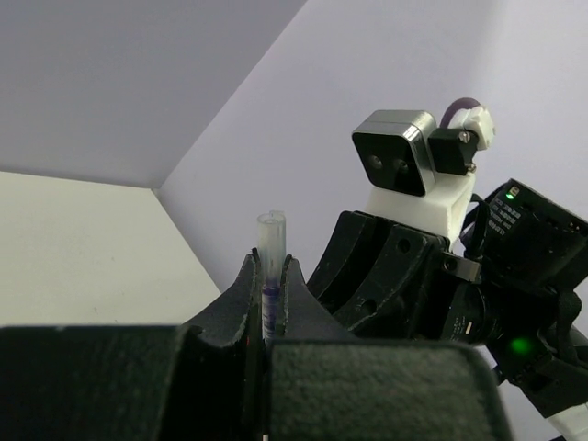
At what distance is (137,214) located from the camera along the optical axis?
0.777m

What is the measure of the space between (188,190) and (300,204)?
0.305m

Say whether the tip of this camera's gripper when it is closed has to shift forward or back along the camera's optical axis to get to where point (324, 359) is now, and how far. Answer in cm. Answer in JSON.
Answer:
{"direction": "back", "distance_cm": 11.7}

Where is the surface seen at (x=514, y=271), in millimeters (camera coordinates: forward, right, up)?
(214, 133, -29)

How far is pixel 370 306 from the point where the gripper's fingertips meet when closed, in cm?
5.1

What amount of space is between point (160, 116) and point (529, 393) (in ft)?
2.457

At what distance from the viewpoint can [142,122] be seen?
2.394ft

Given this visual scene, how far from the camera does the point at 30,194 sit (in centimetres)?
60.8

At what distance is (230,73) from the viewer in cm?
77.8

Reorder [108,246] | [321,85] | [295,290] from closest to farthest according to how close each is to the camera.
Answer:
[295,290] → [108,246] → [321,85]

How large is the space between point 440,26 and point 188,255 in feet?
2.244

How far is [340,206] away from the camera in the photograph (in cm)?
72.8

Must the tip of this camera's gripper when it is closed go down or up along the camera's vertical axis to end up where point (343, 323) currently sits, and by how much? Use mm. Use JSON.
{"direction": "down", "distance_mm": 29}

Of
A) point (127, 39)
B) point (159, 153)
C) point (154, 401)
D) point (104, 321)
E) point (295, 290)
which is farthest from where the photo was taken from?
point (159, 153)

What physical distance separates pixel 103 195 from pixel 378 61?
621mm

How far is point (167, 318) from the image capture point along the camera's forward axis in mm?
636

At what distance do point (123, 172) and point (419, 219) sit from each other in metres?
0.766

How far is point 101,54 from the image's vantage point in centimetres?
56.9

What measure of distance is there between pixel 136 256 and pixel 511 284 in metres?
0.639

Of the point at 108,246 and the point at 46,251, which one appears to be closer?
the point at 46,251

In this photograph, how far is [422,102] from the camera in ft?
2.175

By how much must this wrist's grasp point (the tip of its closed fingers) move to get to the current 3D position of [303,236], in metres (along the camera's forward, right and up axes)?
(0.611, 0.029, -0.011)

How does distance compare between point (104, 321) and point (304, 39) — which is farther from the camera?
point (304, 39)

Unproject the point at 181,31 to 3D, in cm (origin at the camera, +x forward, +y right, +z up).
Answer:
(62.8, -19.6, 33.7)

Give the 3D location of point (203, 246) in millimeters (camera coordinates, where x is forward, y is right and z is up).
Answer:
(869, -215, -57)

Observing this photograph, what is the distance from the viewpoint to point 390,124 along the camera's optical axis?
18.9 cm

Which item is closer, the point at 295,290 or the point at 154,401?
the point at 154,401
